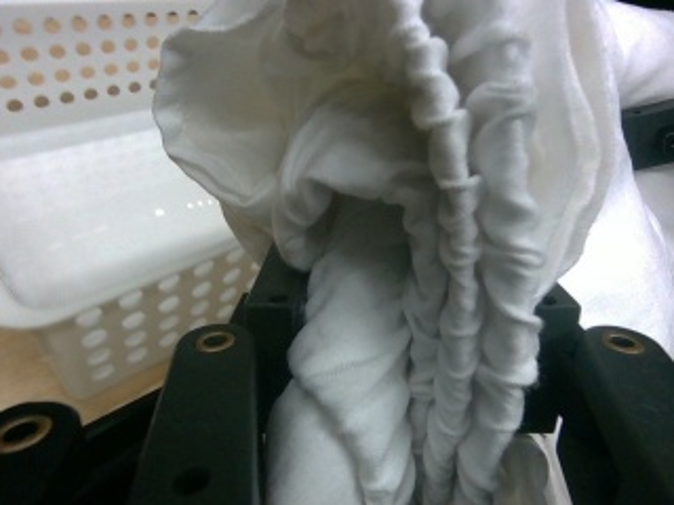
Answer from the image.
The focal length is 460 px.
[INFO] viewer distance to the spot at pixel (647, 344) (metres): 0.07
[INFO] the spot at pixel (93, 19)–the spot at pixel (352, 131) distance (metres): 0.29
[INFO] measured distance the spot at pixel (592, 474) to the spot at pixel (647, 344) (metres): 0.02
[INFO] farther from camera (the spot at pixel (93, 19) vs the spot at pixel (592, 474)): spot at pixel (93, 19)
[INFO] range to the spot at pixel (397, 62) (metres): 0.06
